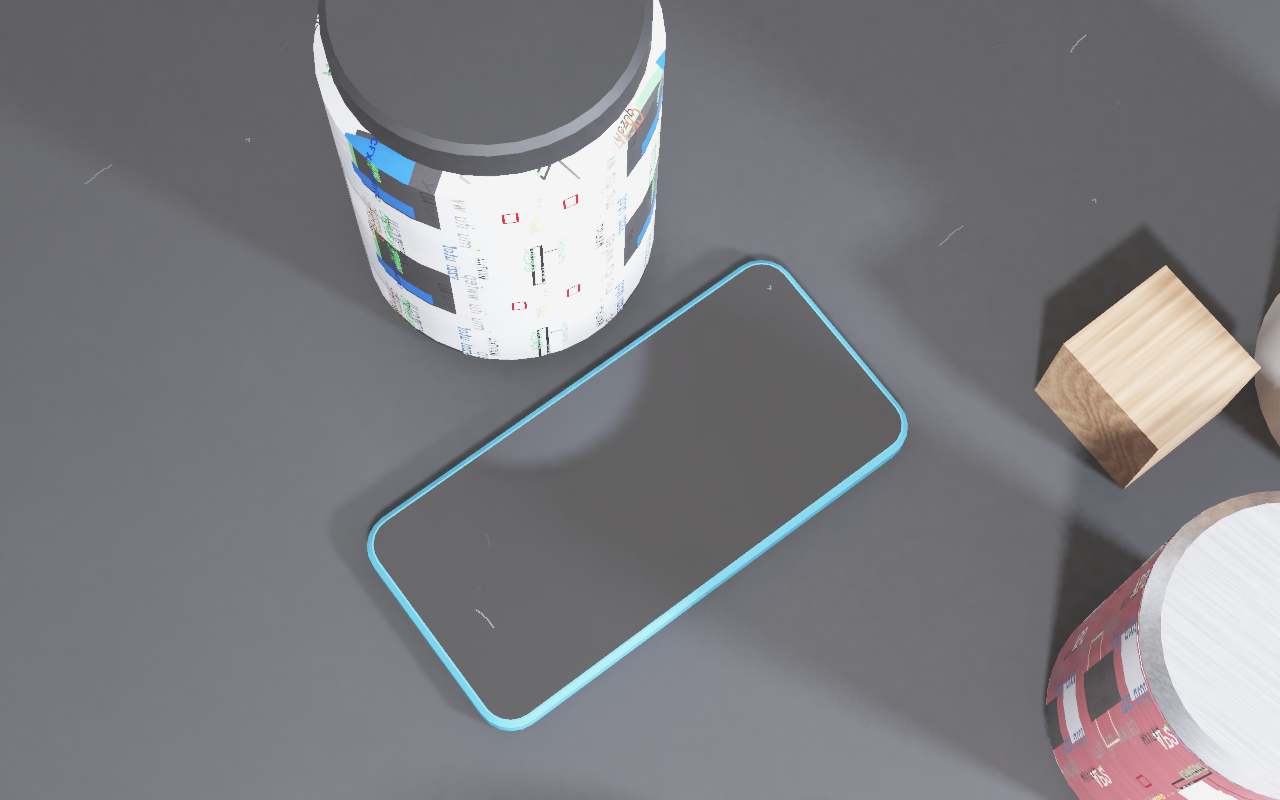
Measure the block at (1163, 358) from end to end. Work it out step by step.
True size ~ 5.3 cm
Edge pixels: (1076, 436), (1212, 315)
Size in pixels = sqrt((1212 - 1076)**2 + (436 - 315)**2) = 182 px
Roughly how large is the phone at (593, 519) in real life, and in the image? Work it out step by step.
True size ~ 15.1 cm
Edge pixels: (428, 642), (841, 336)
Size in pixels = sqrt((841 - 428)**2 + (642 - 336)**2) = 514 px
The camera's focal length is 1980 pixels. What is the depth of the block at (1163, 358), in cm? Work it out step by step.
Distance = focal length * true size / size in pixels = 1980 * 5.3 / 182 = 57.7 cm
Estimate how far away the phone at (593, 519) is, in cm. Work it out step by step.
Distance = focal length * true size / size in pixels = 1980 * 15.1 / 514 = 58.2 cm
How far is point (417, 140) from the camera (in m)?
0.47
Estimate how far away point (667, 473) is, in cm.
57.5
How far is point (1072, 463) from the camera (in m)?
0.59
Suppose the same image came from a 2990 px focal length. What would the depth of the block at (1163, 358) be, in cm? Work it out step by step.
Distance = focal length * true size / size in pixels = 2990 * 5.3 / 182 = 87.1 cm
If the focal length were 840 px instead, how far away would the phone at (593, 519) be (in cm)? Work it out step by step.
Distance = focal length * true size / size in pixels = 840 * 15.1 / 514 = 24.7 cm
